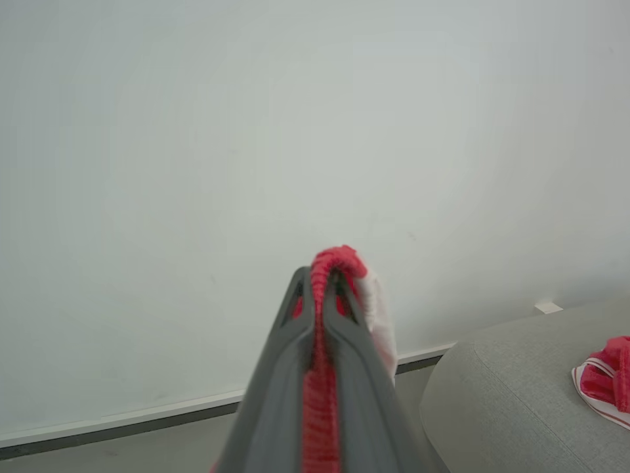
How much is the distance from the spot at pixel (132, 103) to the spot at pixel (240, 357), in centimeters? 52.7
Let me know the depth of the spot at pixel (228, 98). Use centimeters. 48.8
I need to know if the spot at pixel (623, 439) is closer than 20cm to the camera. no
